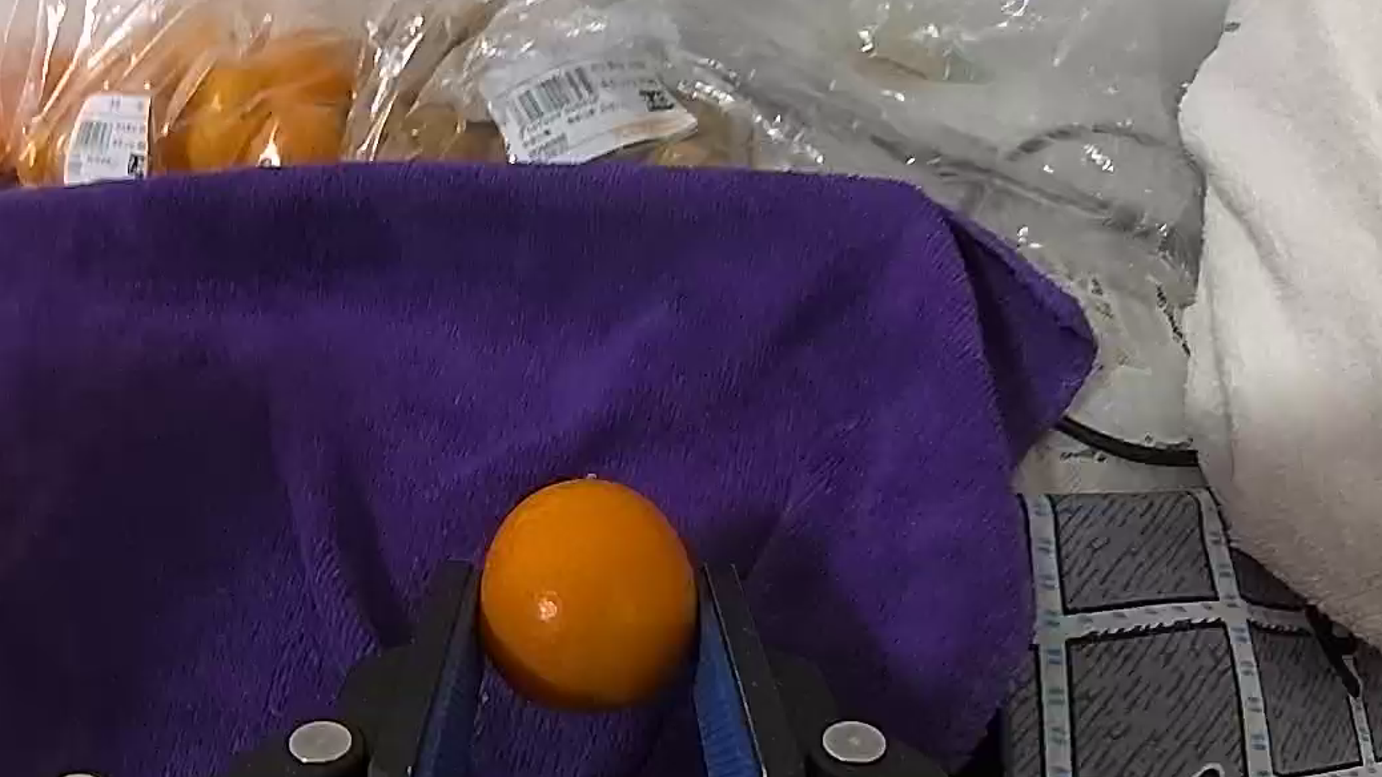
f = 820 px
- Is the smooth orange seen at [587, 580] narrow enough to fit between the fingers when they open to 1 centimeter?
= no
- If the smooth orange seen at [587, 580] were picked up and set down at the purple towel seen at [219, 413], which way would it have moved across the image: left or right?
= left
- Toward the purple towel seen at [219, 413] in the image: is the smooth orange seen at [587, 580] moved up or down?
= up
